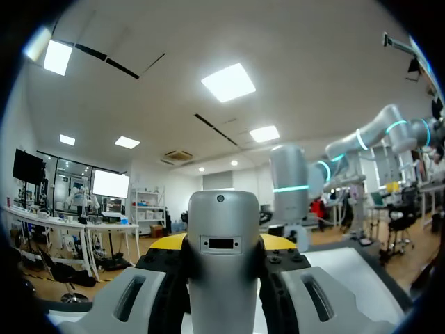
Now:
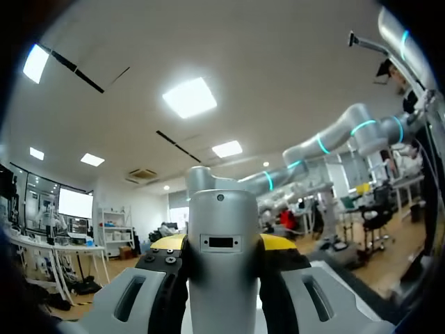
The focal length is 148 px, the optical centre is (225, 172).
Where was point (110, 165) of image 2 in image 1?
[145, 147]
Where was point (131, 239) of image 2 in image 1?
[163, 218]
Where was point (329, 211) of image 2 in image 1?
[359, 205]
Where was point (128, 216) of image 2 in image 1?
[161, 196]
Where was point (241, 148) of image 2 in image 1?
[278, 134]
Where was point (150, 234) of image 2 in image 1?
[182, 214]
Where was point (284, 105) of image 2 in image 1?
[321, 93]
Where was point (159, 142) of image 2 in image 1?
[197, 125]
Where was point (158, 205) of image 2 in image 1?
[192, 186]
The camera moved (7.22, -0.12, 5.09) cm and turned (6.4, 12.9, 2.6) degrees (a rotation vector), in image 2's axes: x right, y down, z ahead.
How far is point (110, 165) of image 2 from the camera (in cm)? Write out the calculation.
Match in image 1: (145, 147)
Lens distortion: too large to triangulate
Depth ≈ 301.6 cm
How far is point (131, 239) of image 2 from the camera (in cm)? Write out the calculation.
Match in image 1: (163, 218)
Lens distortion: too large to triangulate
Depth ≈ 373.8 cm
